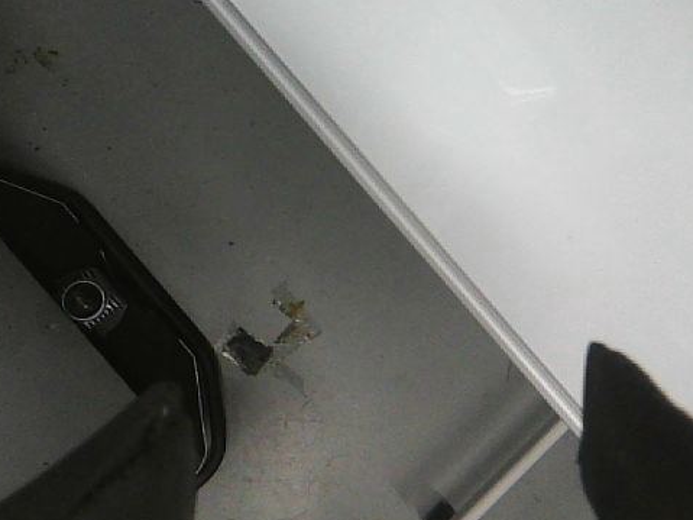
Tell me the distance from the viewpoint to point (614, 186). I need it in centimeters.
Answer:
34.0
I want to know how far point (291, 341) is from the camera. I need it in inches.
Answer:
43.8
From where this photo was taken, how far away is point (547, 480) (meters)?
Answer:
1.133
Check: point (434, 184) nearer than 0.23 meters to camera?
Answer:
no
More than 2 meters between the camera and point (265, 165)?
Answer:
no
